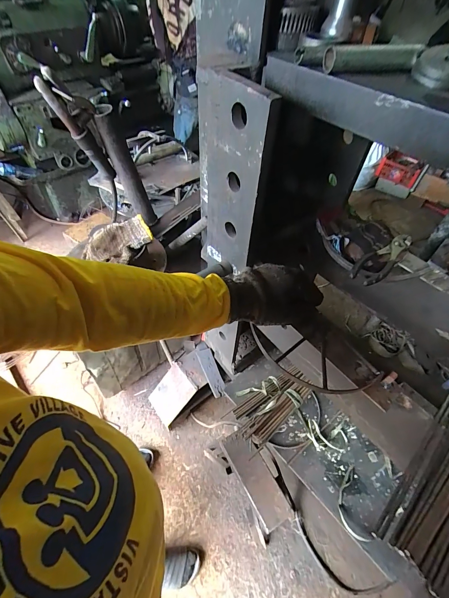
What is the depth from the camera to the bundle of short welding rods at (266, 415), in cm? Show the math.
Opposite edges: (289, 379), (238, 436)
Real size across the view ≈ 25.3 cm
Apparent size = √((289 − 238)² + (436 − 379)²) = 76 px
Focal length ≈ 290 px
Distance from the camera = focal length × real size / apparent size = 290 × 25.3 / 76 = 96.5 cm
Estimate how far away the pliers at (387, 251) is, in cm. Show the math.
Opposite edges: (363, 283), (410, 237)
Real size across the view ≈ 12.9 cm
Apparent size = √((410 − 363)² + (283 − 237)²) = 66 px
Distance from the camera = focal length × real size / apparent size = 290 × 12.9 / 66 = 56.7 cm
